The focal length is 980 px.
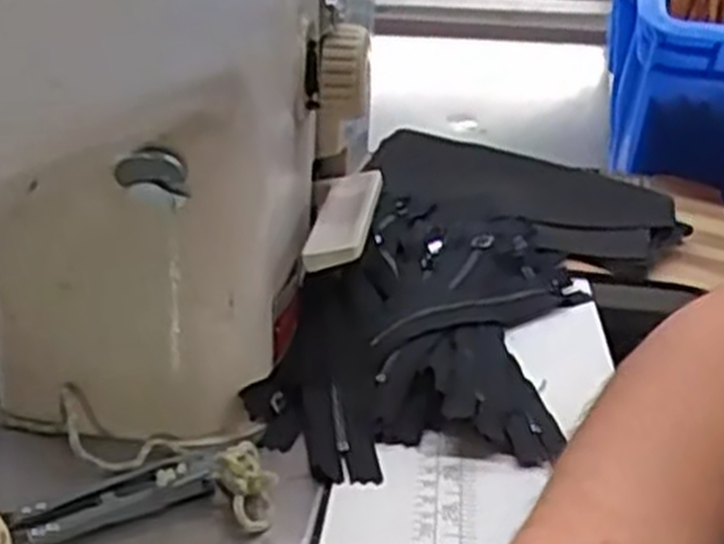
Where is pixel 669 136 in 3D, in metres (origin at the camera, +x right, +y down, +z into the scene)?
(0.218, -0.097, 0.703)

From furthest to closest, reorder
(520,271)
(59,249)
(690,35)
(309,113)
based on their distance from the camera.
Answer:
(690,35) → (520,271) → (309,113) → (59,249)

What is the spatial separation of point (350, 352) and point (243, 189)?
0.311ft

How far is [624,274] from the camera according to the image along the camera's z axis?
57.1 centimetres

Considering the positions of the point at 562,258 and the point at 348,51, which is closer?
the point at 348,51

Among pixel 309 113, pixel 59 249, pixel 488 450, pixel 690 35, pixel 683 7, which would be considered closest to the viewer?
pixel 59 249

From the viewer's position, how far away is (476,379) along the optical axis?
0.417 m

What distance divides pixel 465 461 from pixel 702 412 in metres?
0.099

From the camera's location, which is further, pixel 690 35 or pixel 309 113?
pixel 690 35

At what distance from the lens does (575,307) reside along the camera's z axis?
530 mm

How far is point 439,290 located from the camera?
0.487 m

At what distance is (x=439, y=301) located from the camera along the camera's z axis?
472 millimetres

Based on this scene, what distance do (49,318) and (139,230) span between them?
0.057 meters

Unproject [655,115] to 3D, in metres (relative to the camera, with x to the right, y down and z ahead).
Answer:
(0.208, -0.111, 0.701)

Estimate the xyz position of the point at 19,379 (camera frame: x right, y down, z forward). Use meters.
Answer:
(-0.136, 0.043, 0.384)

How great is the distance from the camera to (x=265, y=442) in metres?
0.385

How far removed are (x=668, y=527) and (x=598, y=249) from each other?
31.8 centimetres

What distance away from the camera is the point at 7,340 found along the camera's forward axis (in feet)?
1.229

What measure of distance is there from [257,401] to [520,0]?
2.601 ft

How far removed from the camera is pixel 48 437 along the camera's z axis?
1.252 ft

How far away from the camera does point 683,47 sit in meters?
0.656

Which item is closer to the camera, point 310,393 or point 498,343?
point 310,393

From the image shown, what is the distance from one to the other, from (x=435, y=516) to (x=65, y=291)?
0.524ft
